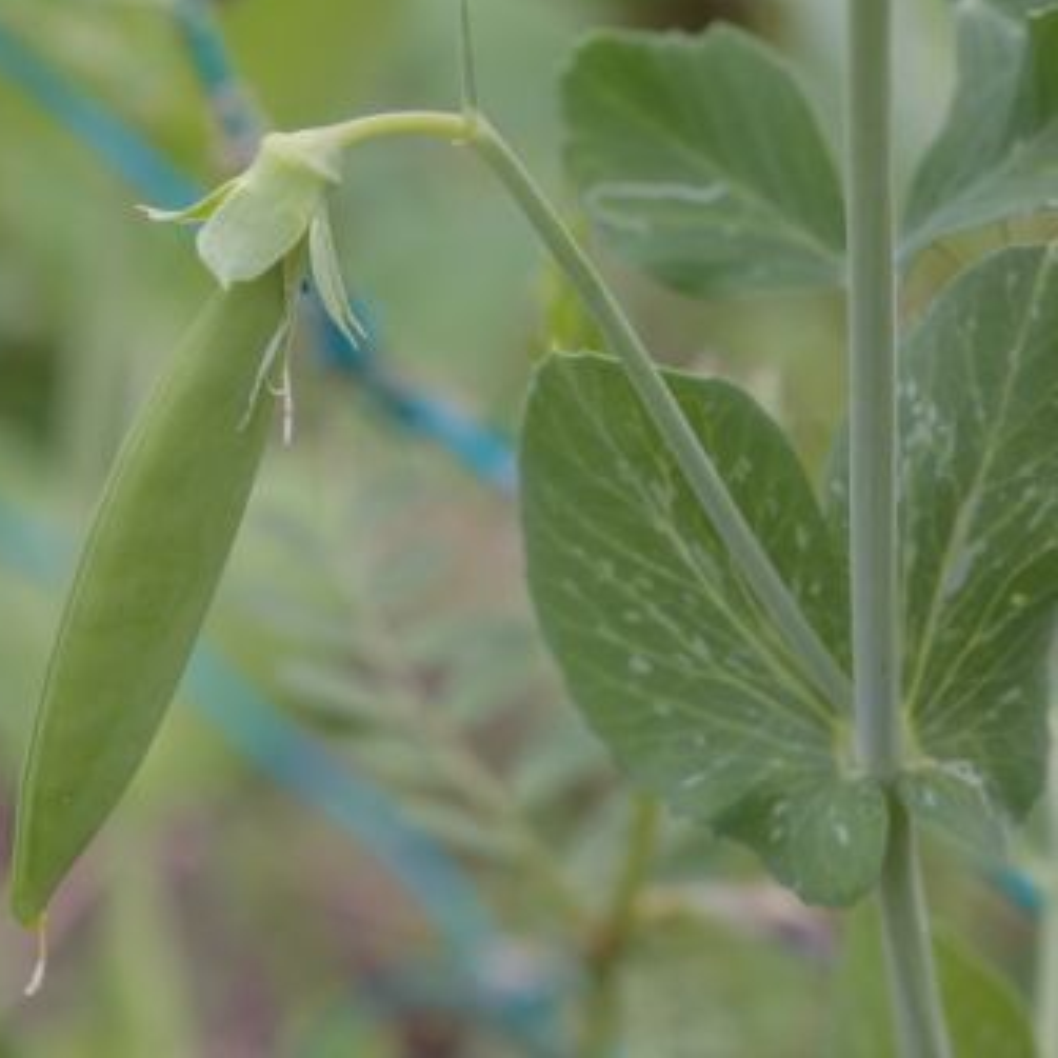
A string stretched from the point at (481,655) to the green pea pod at (146,582) would measure 18.6 centimetres.
Seen from the camera, the plant stem at (873,367) lies at a depth of 36.2 centimetres.
The green pea pod at (146,582) sits 37.1 centimetres from the camera.
The green stalk at (633,361) lies at roughly 37.0 centimetres from the camera.
Measured from the camera, the point at (636,554) is 39.7 centimetres away.
Checking the point at (582,96) against the point at (481,655), the farther from the camera turns out to be the point at (481,655).
